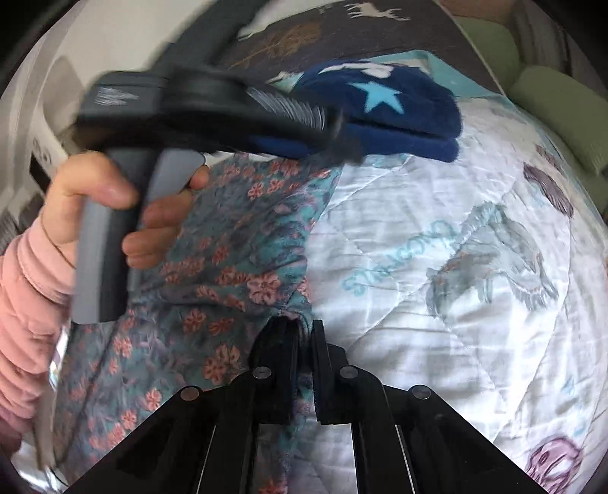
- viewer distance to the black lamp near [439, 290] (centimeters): black lamp not visible
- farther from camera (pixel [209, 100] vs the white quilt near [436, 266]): white quilt near [436, 266]
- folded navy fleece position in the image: [395, 106]
